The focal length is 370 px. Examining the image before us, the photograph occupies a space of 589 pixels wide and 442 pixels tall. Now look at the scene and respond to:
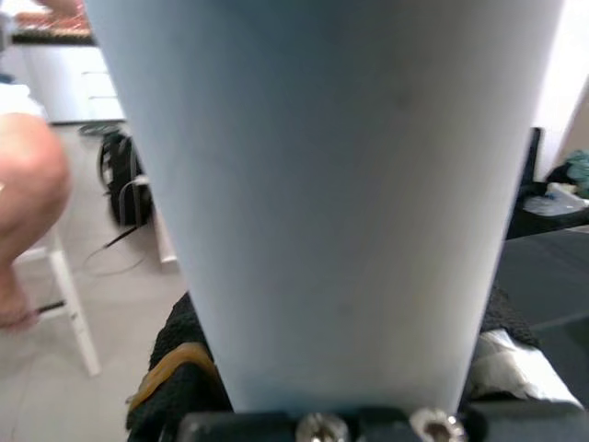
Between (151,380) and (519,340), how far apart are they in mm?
69

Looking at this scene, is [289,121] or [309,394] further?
[309,394]

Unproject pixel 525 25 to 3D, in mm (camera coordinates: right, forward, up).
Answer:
(26, 41, 21)

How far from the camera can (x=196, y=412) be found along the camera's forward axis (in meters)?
0.061

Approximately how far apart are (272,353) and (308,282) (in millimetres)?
17

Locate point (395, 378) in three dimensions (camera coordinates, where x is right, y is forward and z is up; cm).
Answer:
(1.7, 6.3, -2.7)

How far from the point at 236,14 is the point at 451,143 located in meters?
0.028

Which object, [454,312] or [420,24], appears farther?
[454,312]

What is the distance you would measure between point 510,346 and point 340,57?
2.44 inches

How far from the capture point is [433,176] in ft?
0.151

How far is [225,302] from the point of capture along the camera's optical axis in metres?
0.060

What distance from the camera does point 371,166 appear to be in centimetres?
4.4

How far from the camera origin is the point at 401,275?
0.053m

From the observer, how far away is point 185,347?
7.1cm

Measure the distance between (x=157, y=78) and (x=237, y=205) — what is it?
0.018 metres

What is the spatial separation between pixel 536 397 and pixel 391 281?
0.038 m

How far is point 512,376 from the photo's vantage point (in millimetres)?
68

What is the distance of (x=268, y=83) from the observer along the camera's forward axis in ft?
0.133

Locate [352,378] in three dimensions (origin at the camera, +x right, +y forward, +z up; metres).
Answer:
(0.010, 0.063, -0.027)

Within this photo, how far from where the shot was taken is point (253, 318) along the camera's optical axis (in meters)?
0.059
